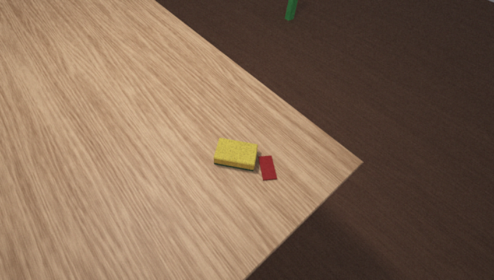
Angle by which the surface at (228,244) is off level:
0 degrees
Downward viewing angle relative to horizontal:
52 degrees
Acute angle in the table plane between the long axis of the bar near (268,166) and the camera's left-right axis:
81 degrees
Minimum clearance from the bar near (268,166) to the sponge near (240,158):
5 millimeters
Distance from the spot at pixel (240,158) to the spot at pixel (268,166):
70 millimeters
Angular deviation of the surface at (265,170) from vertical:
90 degrees
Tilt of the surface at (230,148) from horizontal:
0 degrees
